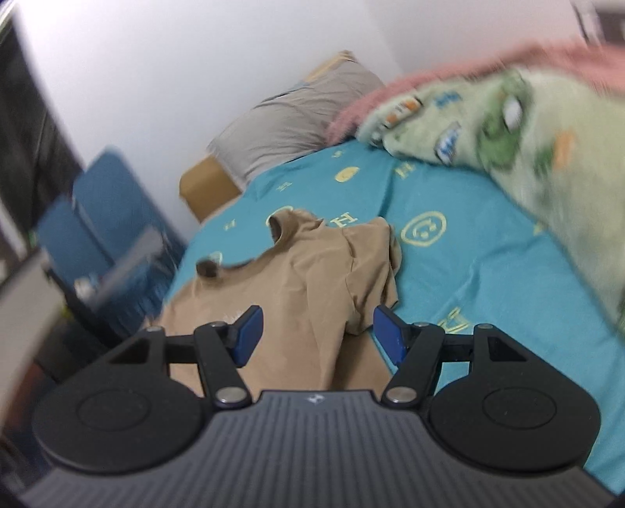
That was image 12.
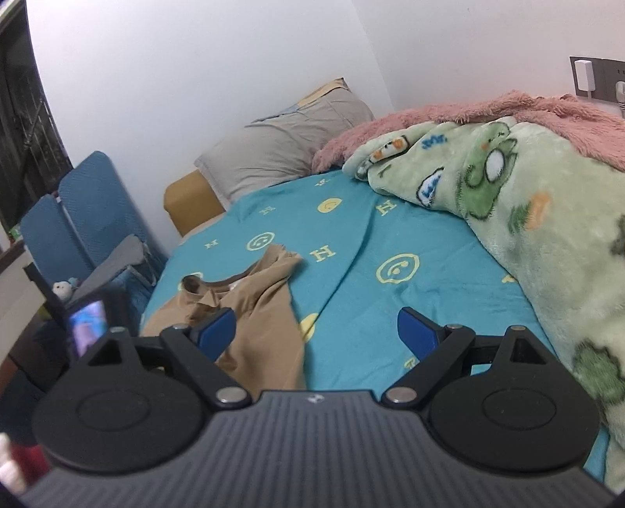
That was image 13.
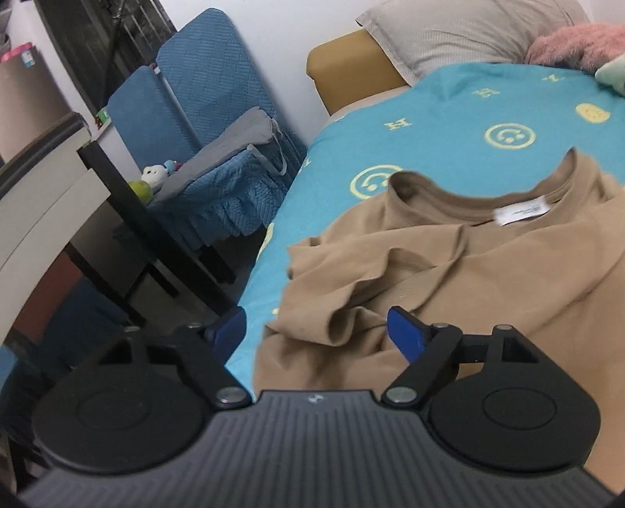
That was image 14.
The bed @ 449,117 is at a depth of 41.8 cm.
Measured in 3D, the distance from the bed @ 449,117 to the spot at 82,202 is 67.6 cm.
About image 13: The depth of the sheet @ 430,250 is 44.8 cm.
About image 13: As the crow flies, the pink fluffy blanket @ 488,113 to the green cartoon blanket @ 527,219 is 32.3 cm.
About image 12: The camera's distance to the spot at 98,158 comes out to 104.1 cm.
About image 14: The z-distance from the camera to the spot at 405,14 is 54.8 cm.
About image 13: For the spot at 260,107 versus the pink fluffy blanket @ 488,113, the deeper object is the spot at 260,107.
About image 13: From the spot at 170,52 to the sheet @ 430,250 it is 125.9 cm.
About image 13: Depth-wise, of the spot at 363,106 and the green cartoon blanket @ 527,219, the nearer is the green cartoon blanket @ 527,219.
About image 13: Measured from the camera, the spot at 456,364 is 7.1 cm away.
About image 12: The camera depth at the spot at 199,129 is 110.8 cm.
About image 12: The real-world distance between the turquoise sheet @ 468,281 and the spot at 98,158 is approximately 148.6 cm.
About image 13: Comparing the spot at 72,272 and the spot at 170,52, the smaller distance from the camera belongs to the spot at 170,52.
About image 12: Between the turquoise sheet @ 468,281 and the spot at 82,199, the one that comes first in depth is the turquoise sheet @ 468,281.
